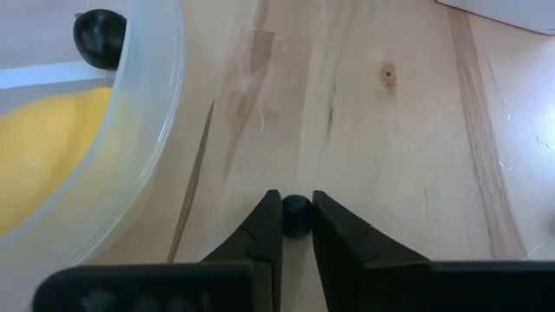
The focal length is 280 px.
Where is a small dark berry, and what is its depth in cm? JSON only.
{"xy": [296, 215], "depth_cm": 10.5}
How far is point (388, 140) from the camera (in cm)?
12.8
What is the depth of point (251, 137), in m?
0.128
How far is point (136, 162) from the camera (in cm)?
7.9
